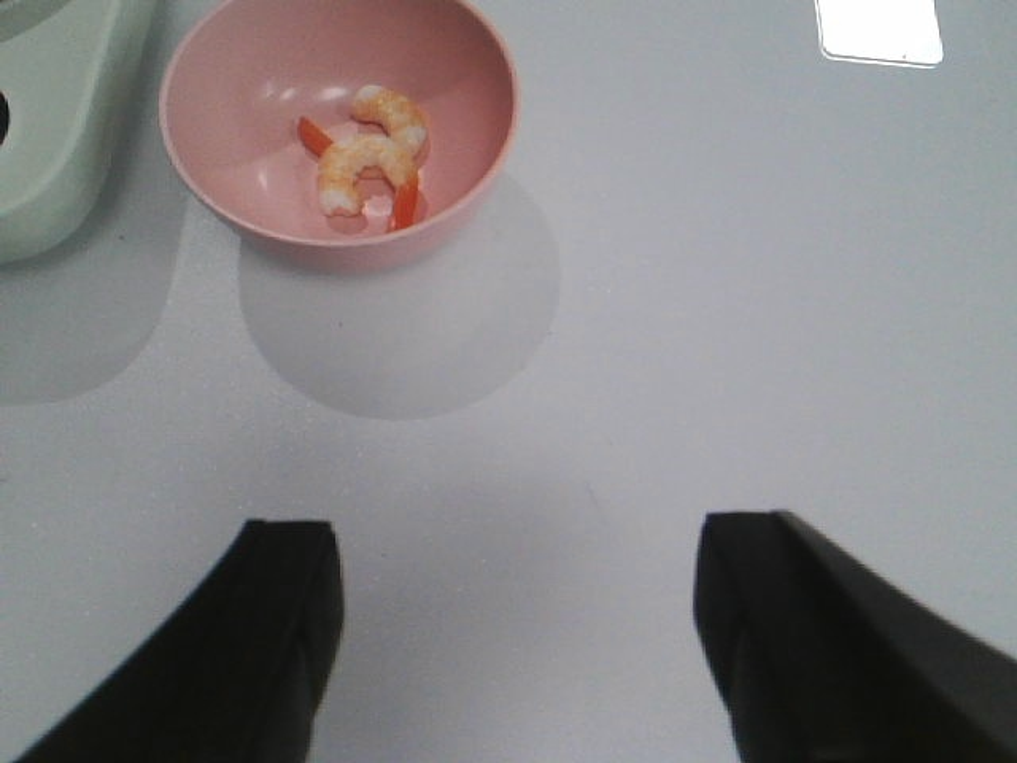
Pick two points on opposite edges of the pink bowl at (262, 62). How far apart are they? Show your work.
Actual size ≈ 12.7 cm
Opposite edges: (162, 134), (512, 134)
Apparent size = 512 − 162 = 350 px
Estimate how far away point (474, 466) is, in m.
0.307
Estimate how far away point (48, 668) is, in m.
0.271
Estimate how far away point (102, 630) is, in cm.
27.7
